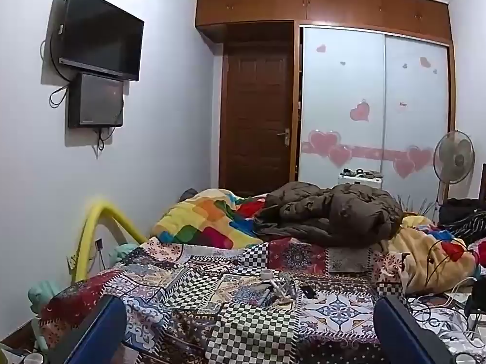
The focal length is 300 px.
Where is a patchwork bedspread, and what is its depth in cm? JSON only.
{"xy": [218, 341], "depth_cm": 62.6}
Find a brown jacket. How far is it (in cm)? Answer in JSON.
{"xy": [347, 215], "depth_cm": 94.4}
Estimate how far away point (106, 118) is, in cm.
145.3
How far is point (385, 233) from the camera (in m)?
0.95
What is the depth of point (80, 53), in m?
1.13
